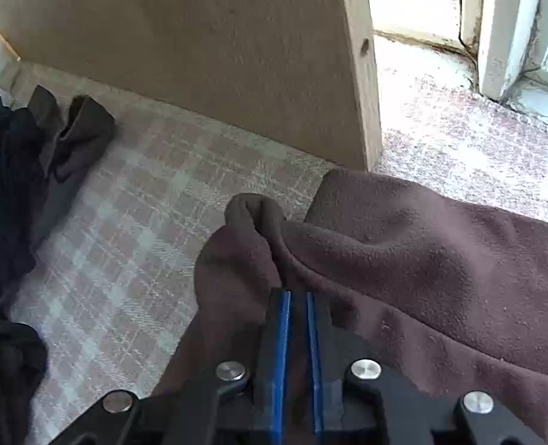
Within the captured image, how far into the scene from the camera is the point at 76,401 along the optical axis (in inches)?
7.57

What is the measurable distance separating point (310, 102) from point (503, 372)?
0.138 meters

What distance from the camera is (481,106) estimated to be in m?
0.165

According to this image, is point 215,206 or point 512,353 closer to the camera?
point 512,353

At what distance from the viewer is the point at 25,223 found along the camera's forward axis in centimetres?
21.6

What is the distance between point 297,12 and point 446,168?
0.109m

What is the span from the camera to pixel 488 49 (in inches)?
5.55

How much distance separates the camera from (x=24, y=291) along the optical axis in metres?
0.241

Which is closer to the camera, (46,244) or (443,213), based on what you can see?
(443,213)

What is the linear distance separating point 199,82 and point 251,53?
0.193 ft

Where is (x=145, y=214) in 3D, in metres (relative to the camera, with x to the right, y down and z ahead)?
(-0.079, -0.004, 0.217)

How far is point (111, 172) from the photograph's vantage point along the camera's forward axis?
241mm

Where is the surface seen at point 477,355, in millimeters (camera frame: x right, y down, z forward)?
(82, 56, 126)

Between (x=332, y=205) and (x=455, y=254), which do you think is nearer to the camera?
(x=455, y=254)

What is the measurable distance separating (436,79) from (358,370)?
0.169 meters

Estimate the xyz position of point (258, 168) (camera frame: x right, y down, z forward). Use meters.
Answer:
(-0.008, -0.029, 0.197)

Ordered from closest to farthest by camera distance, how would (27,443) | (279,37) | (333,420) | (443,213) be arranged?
(333,420)
(279,37)
(443,213)
(27,443)

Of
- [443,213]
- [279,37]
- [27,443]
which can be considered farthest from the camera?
[27,443]

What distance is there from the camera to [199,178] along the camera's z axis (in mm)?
210

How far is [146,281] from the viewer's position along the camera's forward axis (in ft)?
0.658

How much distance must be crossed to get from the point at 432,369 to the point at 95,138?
24.8 centimetres

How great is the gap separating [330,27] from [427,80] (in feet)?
0.367

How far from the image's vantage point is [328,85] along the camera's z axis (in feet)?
0.407
